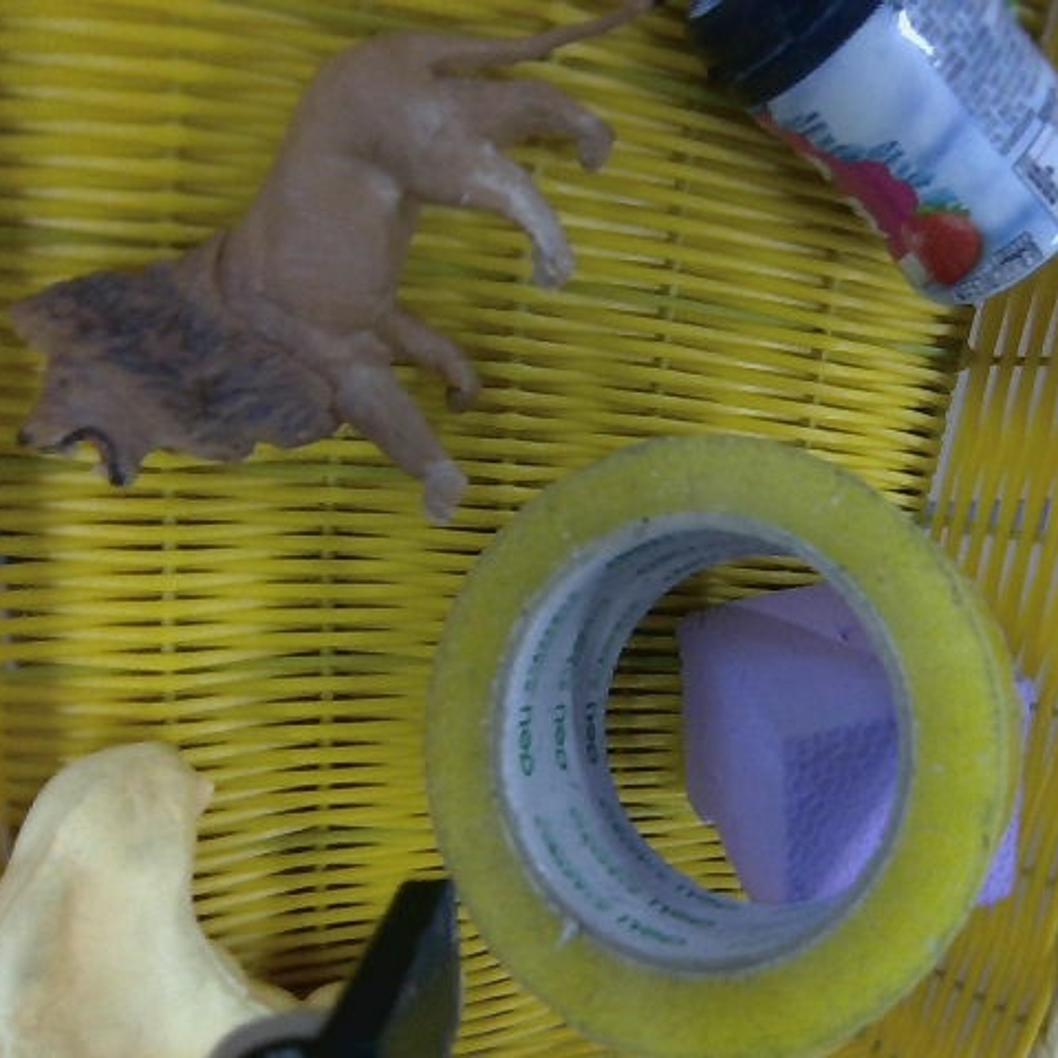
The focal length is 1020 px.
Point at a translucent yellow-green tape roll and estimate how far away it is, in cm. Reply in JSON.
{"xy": [655, 964], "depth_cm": 17.9}
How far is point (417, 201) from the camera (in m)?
0.185
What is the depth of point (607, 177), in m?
0.215
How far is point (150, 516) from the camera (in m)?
0.207
